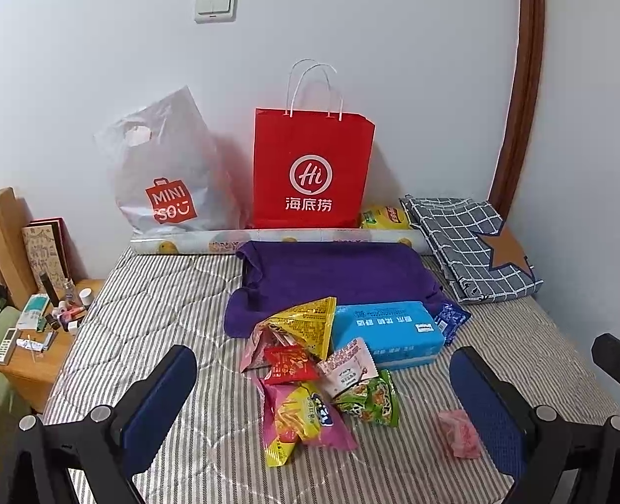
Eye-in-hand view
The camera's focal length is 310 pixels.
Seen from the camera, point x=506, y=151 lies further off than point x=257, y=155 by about 0.150m.
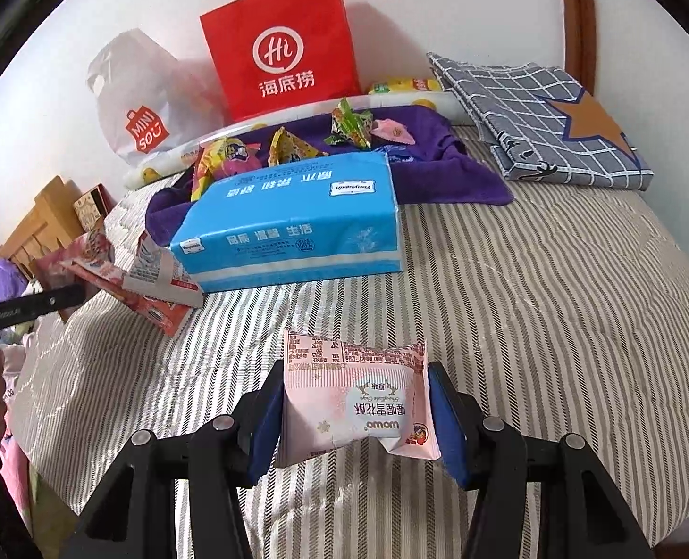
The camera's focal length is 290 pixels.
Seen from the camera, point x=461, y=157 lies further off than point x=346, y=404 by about 0.129m.
